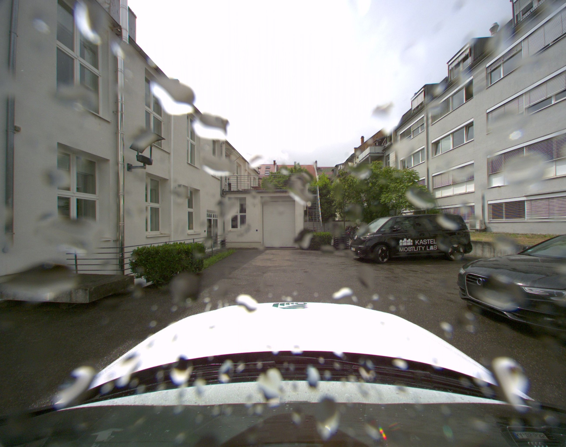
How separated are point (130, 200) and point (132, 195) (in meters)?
0.21

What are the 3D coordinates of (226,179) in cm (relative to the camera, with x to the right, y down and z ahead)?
(-498, -344, 1732)

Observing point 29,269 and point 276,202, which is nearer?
point 29,269

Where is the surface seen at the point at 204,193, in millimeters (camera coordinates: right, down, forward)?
(-4913, -1721, 12646)

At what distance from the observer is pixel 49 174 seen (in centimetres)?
497

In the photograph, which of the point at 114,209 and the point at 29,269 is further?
the point at 114,209

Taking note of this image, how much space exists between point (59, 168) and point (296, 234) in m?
11.7

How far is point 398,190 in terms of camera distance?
18.7 meters

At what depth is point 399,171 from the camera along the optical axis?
72.7 feet

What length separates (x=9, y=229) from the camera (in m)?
4.28

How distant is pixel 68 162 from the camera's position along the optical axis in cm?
597

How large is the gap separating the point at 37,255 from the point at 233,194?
36.0ft

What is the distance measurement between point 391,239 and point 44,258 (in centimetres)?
1030

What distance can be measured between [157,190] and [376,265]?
968 cm

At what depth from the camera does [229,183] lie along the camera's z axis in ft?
56.9

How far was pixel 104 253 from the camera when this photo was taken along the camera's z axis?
6013mm

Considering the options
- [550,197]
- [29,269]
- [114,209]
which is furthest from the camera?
[550,197]

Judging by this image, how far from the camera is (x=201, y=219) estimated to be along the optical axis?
39.9 feet

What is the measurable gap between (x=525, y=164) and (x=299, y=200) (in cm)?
1329

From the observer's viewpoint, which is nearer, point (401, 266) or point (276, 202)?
point (401, 266)

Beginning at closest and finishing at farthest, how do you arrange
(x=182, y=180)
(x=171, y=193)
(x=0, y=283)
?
(x=0, y=283)
(x=171, y=193)
(x=182, y=180)

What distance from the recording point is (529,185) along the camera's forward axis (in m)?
11.9

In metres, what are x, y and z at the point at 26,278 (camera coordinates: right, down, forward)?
(-5.18, 1.10, 4.22)
